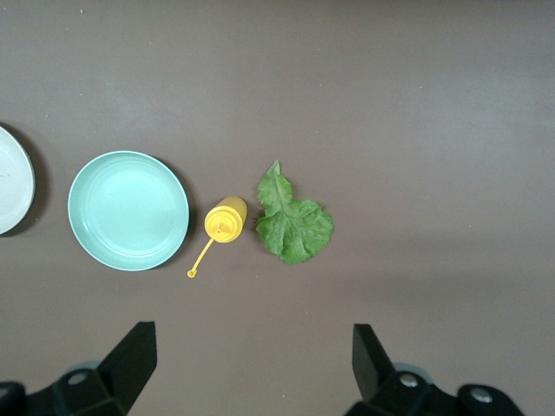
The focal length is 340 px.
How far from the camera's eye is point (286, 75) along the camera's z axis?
52.8cm

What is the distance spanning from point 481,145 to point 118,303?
2.208ft

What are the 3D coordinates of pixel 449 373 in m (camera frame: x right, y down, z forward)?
(0.307, 0.296, 0.600)

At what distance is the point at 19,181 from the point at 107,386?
58.0 centimetres

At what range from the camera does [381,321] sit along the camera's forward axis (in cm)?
58.7

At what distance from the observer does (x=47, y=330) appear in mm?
604

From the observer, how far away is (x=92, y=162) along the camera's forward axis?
1.737ft

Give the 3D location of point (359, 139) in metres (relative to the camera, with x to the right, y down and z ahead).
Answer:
(0.129, -0.113, 0.540)

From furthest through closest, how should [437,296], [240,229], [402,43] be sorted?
1. [437,296]
2. [402,43]
3. [240,229]

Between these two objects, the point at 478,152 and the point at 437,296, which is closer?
the point at 478,152

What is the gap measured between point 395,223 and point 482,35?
31.8cm

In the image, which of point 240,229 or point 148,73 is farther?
point 148,73

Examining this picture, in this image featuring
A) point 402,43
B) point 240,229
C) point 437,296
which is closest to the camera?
point 240,229

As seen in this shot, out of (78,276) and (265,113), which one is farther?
(78,276)

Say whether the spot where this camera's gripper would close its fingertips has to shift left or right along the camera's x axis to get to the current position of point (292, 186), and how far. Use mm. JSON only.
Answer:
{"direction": "right", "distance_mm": 32}

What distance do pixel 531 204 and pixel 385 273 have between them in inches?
10.40

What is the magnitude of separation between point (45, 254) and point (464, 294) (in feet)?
2.403

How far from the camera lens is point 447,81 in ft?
1.717

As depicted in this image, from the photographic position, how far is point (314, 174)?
0.551m

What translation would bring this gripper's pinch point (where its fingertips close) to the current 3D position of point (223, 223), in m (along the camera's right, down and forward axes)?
(-0.058, -0.043, 0.248)

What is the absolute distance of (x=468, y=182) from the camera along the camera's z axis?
21.51 inches

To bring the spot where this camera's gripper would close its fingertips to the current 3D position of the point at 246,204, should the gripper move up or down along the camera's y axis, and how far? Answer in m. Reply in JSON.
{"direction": "up", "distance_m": 0.069}

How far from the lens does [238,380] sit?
0.612 m

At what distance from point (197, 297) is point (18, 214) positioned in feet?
1.062

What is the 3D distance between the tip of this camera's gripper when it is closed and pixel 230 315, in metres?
0.453

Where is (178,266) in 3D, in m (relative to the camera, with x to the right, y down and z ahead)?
(-0.176, 0.099, 0.580)

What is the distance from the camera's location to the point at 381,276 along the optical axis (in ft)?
1.885
